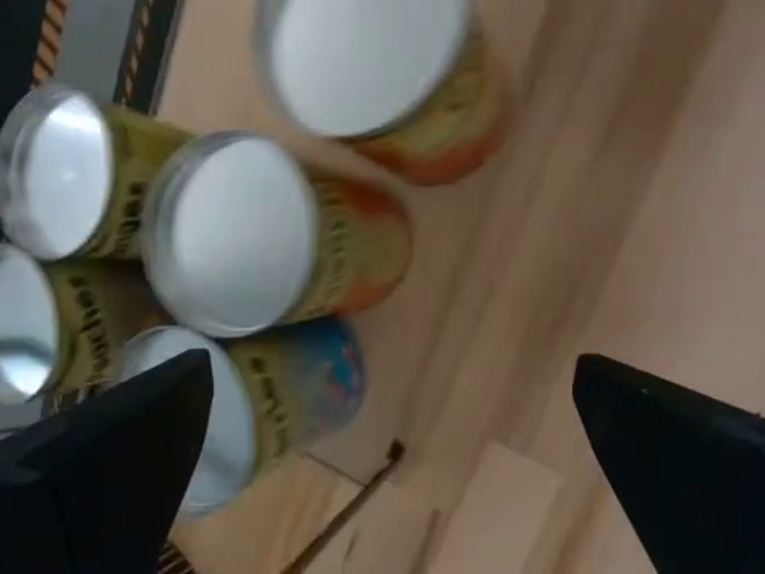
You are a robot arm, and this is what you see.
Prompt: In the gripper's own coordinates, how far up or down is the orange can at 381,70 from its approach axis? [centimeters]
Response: 6.5 up

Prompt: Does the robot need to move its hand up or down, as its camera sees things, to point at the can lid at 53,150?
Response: up

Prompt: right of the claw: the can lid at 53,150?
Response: no

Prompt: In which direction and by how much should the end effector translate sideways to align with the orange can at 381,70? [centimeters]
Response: 0.3 left

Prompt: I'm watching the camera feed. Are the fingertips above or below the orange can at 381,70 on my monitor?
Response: below

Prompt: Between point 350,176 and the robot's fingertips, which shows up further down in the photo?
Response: the robot's fingertips

